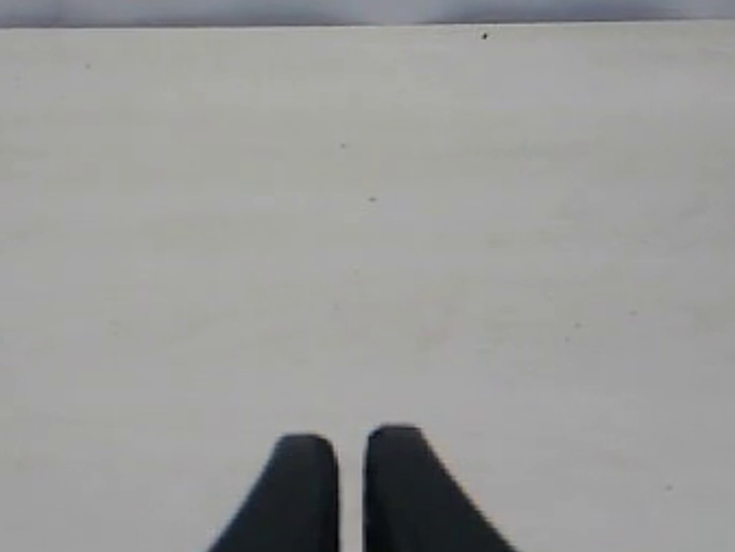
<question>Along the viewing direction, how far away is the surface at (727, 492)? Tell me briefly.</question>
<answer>Estimated at 15.0 in.</answer>
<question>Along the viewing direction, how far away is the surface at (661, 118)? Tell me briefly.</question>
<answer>Estimated at 24.0 in.</answer>
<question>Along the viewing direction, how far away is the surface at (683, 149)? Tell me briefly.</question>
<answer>Estimated at 22.9 in.</answer>
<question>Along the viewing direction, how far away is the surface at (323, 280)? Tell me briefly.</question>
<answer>Estimated at 18.5 in.</answer>
